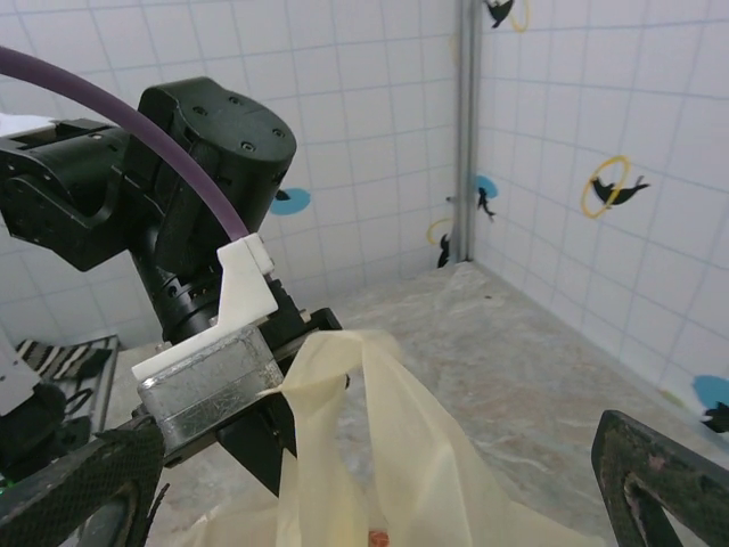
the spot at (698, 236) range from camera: 0.528 metres
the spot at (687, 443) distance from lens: 0.528 metres
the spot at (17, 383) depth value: 0.461 metres
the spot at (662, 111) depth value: 0.533 metres
